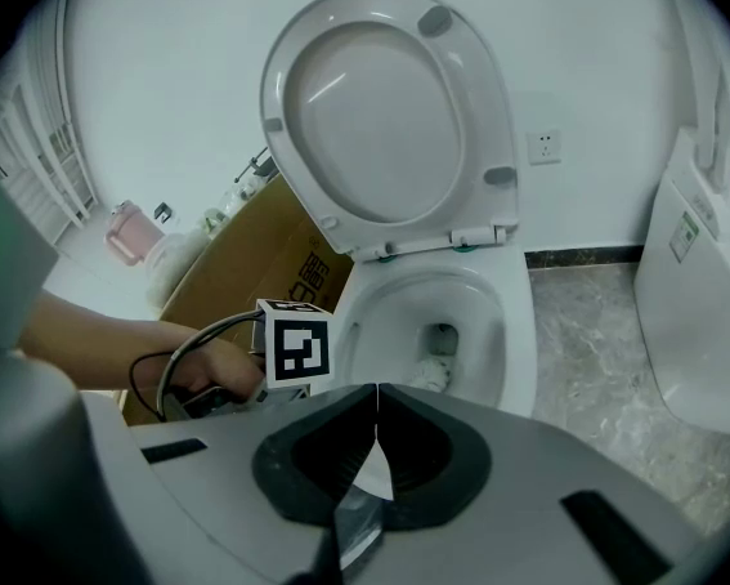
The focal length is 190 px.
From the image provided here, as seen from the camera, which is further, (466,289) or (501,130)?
(466,289)

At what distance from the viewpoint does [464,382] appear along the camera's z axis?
332 mm

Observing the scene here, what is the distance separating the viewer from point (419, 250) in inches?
14.32

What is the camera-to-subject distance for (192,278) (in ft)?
0.892

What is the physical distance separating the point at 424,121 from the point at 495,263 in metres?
0.234

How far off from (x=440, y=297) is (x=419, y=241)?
0.135 meters

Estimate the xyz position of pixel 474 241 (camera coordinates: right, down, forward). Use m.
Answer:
(0.181, -0.085, 0.289)

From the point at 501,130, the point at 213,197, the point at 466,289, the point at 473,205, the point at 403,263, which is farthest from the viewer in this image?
the point at 213,197

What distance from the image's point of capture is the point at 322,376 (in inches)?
6.61

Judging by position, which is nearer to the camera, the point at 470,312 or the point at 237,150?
the point at 470,312

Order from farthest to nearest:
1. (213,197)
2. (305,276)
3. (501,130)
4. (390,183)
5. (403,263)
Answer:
1. (213,197)
2. (305,276)
3. (403,263)
4. (390,183)
5. (501,130)

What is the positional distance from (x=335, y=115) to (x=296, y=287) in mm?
362

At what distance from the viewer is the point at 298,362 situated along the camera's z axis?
15.7cm

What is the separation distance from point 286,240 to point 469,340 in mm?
469

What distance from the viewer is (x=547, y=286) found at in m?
0.526

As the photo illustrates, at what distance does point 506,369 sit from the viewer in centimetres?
19.3

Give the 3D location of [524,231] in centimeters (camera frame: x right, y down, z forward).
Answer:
(49.9, -19.3, 48.7)

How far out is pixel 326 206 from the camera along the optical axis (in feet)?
1.128

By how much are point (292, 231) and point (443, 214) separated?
0.348 meters

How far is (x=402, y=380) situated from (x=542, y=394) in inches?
16.52

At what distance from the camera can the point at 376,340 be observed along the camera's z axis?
439 millimetres

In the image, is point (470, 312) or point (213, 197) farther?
point (213, 197)

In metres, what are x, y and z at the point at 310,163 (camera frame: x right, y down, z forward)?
(-0.092, -0.217, 0.287)
